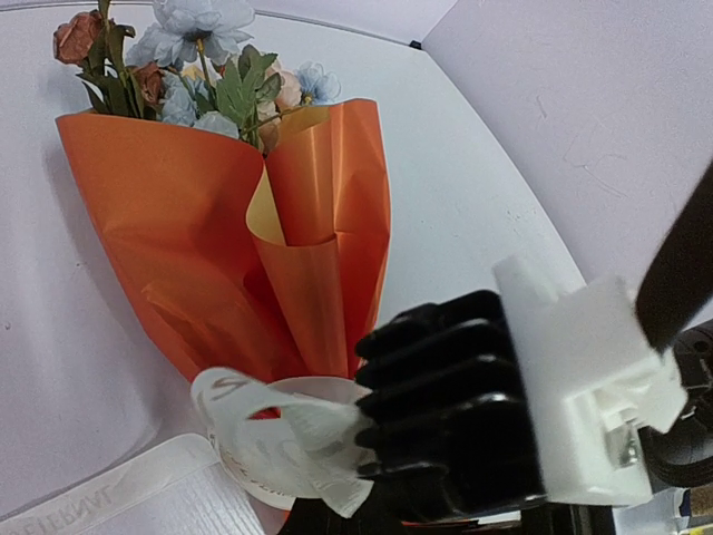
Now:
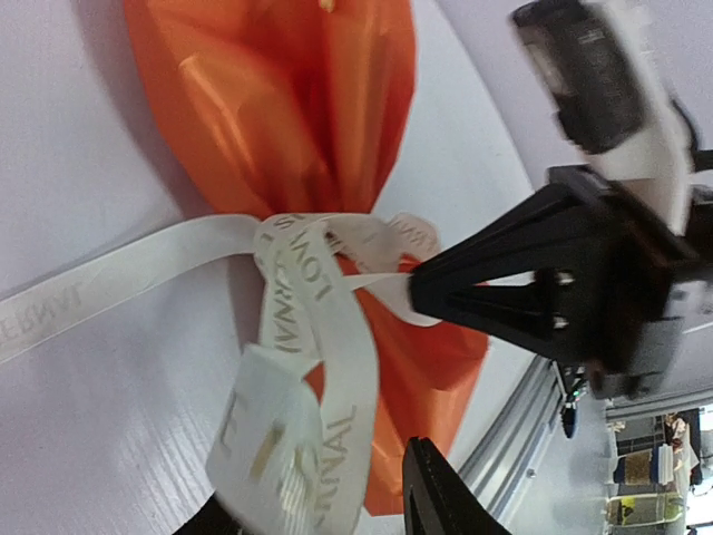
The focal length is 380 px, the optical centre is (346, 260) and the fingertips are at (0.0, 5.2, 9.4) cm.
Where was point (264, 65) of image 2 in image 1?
[218, 274]
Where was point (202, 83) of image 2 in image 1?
[167, 303]
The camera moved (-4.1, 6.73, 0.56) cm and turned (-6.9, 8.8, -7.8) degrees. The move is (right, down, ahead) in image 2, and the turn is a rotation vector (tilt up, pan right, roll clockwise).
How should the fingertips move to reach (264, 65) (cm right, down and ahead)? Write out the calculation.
Same point in image 1: (218, 274)
Lens distortion: too large to triangulate
Depth ~ 15.3 cm
Right of the camera ~ -3.7 cm
Down from the camera ~ -8.8 cm
From the fingertips = (right, down, depth) - fingertips = (-3.7, -8.8, 15.3) - (0.0, 5.2, 9.4) = (-3.7, -14.0, 5.9) cm
If I closed now, would that point be between the fingertips? no
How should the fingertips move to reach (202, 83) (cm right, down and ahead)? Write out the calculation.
Same point in image 1: (167, 303)
Lens distortion: too large to triangulate
Depth ~ 14.1 cm
Right of the camera ~ -6.1 cm
Down from the camera ~ -7.5 cm
From the fingertips = (right, down, depth) - fingertips = (-6.1, -7.5, 14.1) - (0.0, 5.2, 9.4) = (-6.1, -12.7, 4.7) cm
If I closed now, would that point be between the fingertips? no
